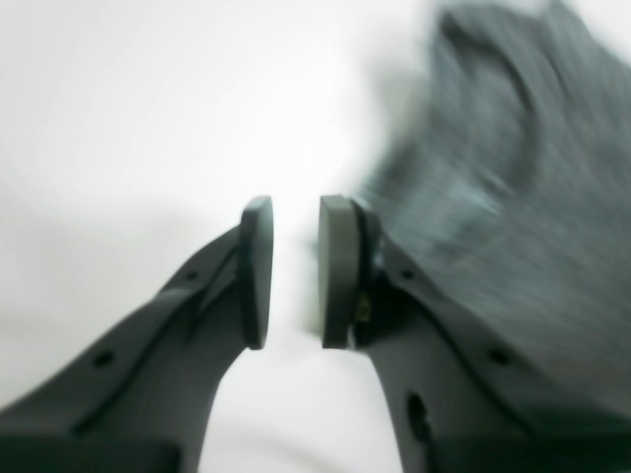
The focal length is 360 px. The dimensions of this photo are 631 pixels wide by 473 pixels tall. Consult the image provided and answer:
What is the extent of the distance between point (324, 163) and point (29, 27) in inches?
11.05

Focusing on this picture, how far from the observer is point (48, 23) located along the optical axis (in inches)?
11.18

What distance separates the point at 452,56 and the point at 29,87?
1.053 feet

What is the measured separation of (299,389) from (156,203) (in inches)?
6.24

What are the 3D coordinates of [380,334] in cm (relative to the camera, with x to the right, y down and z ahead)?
(1.6, 2.5, 9.0)

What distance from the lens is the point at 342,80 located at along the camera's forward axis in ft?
0.76

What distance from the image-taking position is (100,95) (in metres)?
0.27

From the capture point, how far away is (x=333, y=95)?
0.23 metres

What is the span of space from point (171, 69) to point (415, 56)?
169 millimetres

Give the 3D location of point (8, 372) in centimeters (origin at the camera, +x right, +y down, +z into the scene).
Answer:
(-23.2, 10.3, 25.9)

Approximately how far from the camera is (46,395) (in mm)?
51

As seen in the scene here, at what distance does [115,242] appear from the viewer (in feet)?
0.83

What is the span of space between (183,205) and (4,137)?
0.578 feet

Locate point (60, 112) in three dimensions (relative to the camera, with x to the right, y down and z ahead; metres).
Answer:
(-0.199, -0.097, 0.273)

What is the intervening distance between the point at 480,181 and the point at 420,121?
51mm

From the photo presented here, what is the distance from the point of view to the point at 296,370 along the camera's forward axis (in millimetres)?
222

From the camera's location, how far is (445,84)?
0.724 feet

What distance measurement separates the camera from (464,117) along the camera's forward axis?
0.22m
